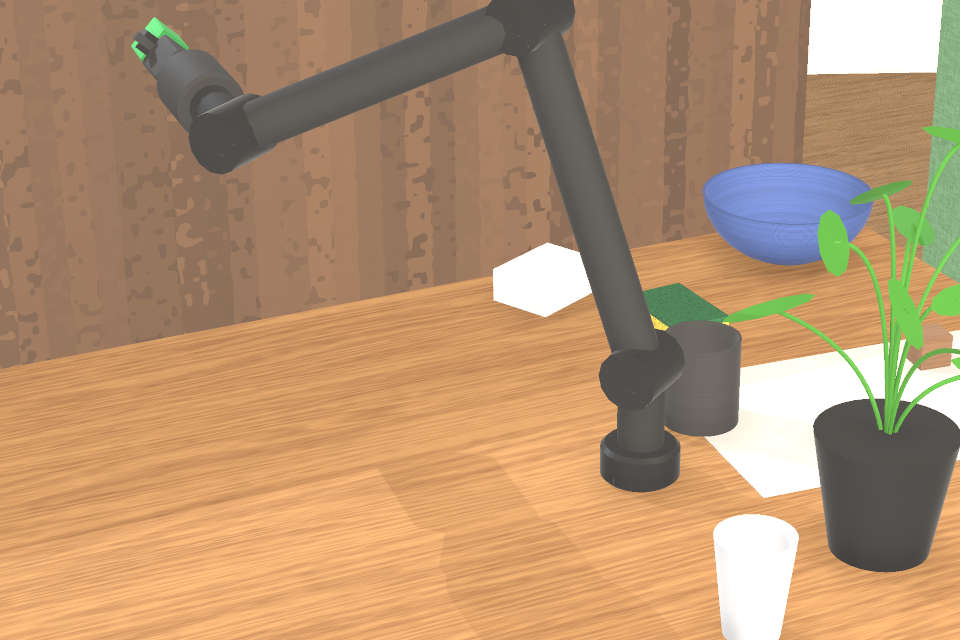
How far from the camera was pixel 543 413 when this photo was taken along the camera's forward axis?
2.14 meters

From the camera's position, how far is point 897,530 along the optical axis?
1840 mm

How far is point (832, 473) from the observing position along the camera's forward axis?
184.1 cm

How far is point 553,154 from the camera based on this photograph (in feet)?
6.30

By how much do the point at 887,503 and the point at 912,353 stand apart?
1.432 ft

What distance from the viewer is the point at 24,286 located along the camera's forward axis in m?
2.33

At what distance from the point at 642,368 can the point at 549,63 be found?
0.28m

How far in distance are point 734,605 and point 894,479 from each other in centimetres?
18.2

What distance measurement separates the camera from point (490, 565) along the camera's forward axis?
1884 mm

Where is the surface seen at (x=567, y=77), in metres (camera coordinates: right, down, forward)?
(0.077, -0.212, 1.903)

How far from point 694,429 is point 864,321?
0.33m

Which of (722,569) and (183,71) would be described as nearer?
(722,569)

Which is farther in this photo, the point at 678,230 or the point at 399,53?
the point at 678,230

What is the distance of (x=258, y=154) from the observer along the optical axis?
1.94 meters

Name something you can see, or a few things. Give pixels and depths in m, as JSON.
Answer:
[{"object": "box", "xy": [541, 280], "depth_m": 2.345}, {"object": "block", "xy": [931, 342], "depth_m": 2.209}]

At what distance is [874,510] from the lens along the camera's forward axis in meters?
1.83

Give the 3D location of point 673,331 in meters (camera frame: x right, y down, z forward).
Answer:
(0.188, 0.011, 2.114)

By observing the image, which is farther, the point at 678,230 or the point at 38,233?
the point at 678,230
